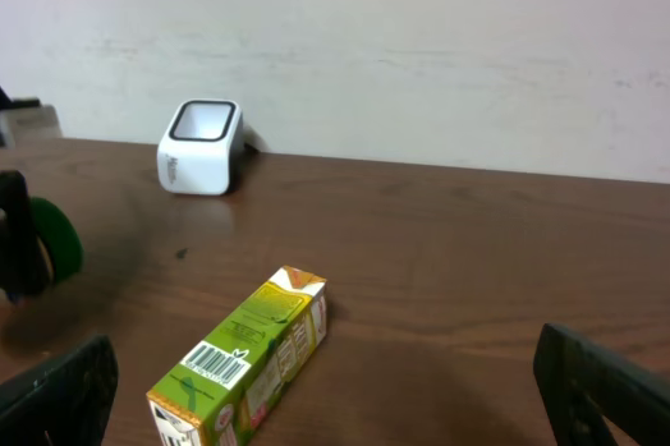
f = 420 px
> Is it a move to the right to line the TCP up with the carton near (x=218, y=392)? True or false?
false
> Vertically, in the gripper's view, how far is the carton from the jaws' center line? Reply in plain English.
Viewed through the wrist-mounted camera, the carton is displaced vertically from the gripper's boresight by 100 mm down.
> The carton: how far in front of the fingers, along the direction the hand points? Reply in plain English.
Along where the gripper points, the separation between its tips and the carton is 82 mm.
